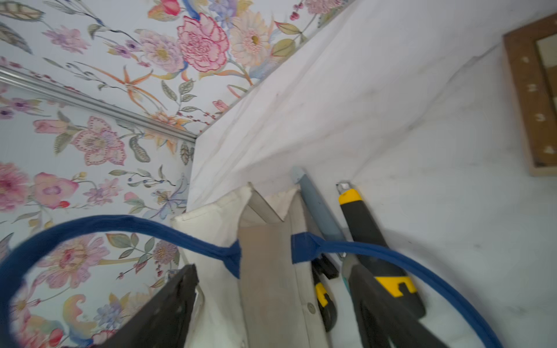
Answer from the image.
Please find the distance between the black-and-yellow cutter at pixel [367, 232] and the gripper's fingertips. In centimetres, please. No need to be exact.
19 centimetres
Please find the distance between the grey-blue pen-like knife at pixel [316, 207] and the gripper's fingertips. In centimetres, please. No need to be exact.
22 centimetres
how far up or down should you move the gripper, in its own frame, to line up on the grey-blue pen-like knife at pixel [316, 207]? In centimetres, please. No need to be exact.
down: 10 centimetres
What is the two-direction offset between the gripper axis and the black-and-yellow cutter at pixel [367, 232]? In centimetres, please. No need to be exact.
right: 12 centimetres, down: 9 centimetres
